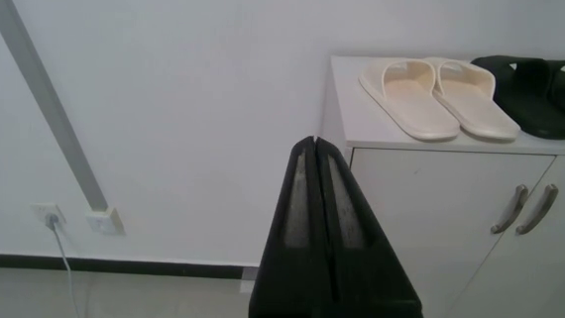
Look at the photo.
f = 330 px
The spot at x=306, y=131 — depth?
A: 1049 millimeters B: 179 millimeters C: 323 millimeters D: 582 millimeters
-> D
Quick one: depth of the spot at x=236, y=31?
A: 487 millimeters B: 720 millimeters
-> A
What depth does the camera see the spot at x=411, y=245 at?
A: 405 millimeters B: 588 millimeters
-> A
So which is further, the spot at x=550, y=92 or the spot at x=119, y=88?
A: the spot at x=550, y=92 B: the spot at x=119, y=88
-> B
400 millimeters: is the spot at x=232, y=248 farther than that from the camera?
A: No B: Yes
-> B
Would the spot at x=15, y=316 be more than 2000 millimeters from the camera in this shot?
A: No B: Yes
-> A
